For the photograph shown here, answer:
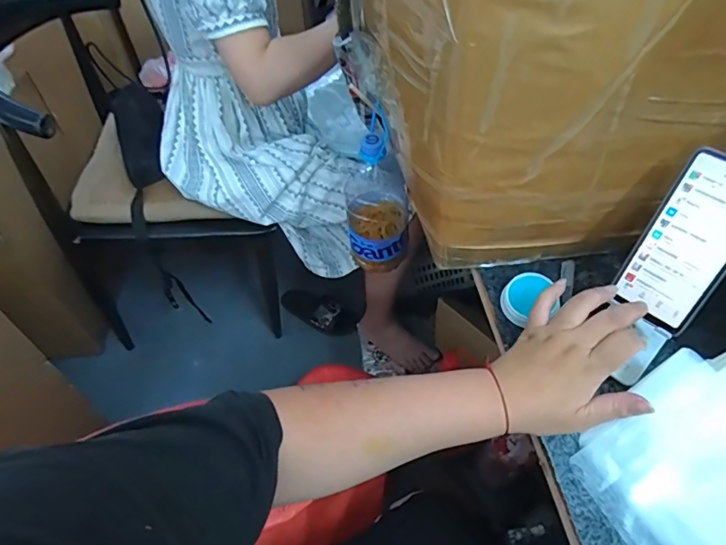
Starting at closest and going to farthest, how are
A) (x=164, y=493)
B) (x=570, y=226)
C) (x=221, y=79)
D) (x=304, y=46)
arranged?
(x=164, y=493) < (x=570, y=226) < (x=304, y=46) < (x=221, y=79)

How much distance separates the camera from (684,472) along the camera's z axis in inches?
15.04

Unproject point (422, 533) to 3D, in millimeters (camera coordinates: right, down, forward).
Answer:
(87, 373, 680)

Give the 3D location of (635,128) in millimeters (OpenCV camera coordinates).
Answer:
(247, -130, 411)

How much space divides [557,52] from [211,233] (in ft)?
2.606

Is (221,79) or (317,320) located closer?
(221,79)

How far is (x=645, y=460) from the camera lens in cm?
39.5

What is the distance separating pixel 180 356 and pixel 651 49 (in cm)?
127.9

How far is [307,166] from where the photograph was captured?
3.092 ft

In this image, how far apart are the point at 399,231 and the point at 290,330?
0.691 metres

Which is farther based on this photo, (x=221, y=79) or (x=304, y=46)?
(x=221, y=79)

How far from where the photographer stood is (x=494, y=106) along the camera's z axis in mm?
422

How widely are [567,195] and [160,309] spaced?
1.088 metres

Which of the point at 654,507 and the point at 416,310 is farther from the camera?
the point at 416,310

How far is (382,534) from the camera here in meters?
0.678

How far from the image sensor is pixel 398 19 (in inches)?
18.00

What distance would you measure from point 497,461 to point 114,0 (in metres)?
1.248

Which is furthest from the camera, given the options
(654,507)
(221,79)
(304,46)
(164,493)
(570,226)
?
(221,79)

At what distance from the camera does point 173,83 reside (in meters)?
0.918

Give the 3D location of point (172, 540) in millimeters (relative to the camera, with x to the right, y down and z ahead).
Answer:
(-104, 147, 274)

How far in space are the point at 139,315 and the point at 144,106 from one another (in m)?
0.512

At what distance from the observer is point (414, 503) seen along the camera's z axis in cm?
69.3

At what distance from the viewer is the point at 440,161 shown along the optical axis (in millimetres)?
484
